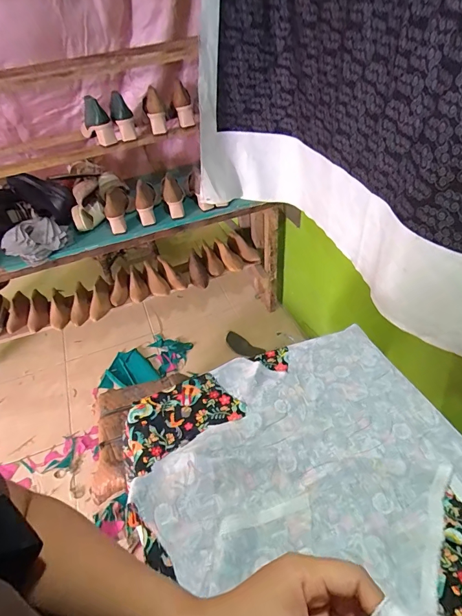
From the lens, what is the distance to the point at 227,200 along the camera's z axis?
4.183ft

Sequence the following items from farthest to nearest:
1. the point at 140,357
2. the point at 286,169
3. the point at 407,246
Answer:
the point at 140,357
the point at 286,169
the point at 407,246

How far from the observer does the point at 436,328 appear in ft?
2.582

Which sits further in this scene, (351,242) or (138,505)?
(351,242)

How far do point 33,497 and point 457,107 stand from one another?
29.26 inches

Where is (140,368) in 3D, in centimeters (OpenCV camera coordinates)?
(-38.6, 25.7, 159.0)

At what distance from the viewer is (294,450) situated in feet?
1.878

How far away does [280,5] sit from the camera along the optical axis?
100.6 cm

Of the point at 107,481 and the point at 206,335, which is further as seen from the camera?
the point at 206,335

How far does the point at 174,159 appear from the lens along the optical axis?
1556 millimetres

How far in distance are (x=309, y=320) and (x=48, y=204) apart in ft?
3.584

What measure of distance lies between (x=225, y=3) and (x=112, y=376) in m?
1.312

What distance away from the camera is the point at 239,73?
43.16 inches

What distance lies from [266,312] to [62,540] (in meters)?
1.481

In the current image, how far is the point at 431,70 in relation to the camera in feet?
2.021

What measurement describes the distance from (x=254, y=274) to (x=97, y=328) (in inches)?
29.89

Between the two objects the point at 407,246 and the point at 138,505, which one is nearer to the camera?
the point at 138,505

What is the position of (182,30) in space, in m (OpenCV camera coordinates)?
(-0.156, -0.885, 1.193)

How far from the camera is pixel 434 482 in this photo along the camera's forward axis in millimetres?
516

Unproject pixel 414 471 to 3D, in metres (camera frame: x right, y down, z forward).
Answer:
(0.256, 0.228, 0.523)

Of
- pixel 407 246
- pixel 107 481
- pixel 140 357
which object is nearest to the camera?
pixel 407 246

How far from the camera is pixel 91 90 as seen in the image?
4.159ft

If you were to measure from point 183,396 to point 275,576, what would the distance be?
1.444ft
